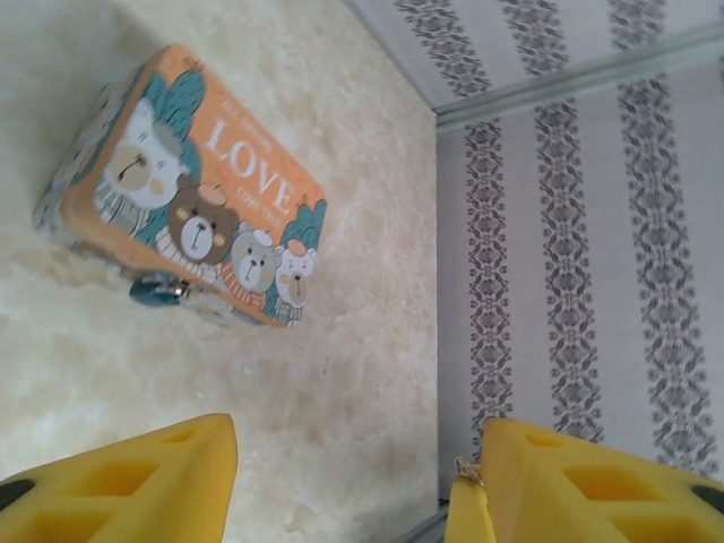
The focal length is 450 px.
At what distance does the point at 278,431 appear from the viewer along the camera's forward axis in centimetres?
41.8

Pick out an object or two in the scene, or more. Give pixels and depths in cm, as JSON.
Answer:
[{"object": "padlock", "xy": [158, 291], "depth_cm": 29.5}, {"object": "colourful LOVE tin", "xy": [187, 187], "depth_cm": 26.7}]

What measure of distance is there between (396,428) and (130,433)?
0.393 m

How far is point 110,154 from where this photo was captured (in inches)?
9.00

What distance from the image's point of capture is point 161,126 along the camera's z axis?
0.833 ft

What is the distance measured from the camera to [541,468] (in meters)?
0.069

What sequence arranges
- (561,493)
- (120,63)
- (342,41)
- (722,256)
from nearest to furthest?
(561,493) → (120,63) → (342,41) → (722,256)

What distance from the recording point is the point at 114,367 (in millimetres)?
292

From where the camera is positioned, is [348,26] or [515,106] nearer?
[348,26]

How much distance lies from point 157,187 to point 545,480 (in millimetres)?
243

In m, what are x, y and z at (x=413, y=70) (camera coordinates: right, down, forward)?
(0.104, -0.362, 0.785)

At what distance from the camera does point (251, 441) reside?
0.388 m

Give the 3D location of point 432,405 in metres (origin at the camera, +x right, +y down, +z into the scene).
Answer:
(0.127, 0.212, 0.723)

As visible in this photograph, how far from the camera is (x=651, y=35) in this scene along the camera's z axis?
69.6 centimetres

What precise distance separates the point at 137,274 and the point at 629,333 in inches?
27.04

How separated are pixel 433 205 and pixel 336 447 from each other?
476 mm

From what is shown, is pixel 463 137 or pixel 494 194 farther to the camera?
pixel 463 137

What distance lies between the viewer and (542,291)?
2.475ft
